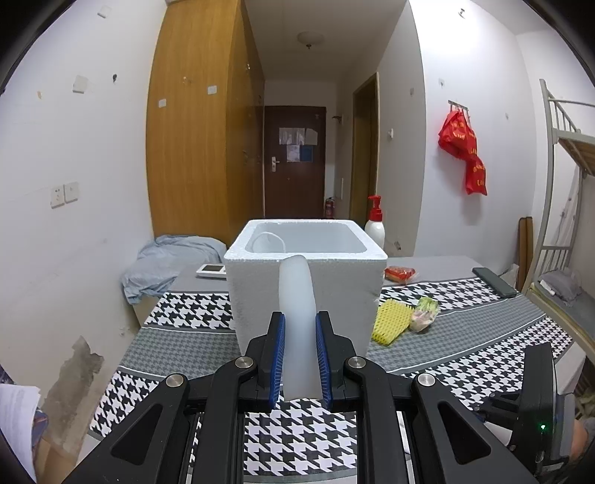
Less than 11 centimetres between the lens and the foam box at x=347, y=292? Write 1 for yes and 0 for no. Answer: 0
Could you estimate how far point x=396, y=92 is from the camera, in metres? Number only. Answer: 1.394
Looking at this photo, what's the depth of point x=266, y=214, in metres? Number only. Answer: 3.950
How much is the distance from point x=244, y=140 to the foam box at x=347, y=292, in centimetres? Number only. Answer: 200.3
